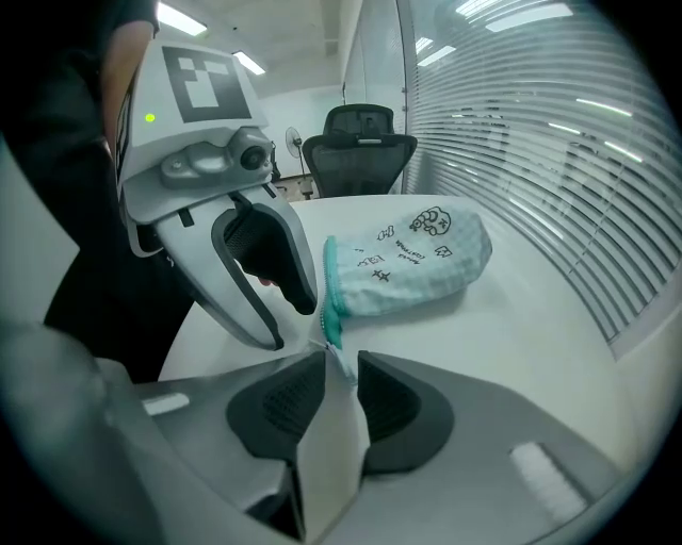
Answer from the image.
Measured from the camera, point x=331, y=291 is 0.15 m away.
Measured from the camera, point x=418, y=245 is 0.17 m away.
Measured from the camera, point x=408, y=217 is 0.19 m away.
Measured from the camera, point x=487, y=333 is 0.12 m away.
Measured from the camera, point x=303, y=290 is 0.13 m away.
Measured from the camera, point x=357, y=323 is 0.15 m away.
